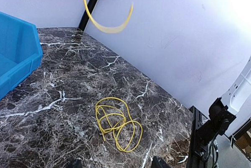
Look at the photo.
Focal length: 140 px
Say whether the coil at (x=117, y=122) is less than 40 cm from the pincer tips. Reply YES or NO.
YES

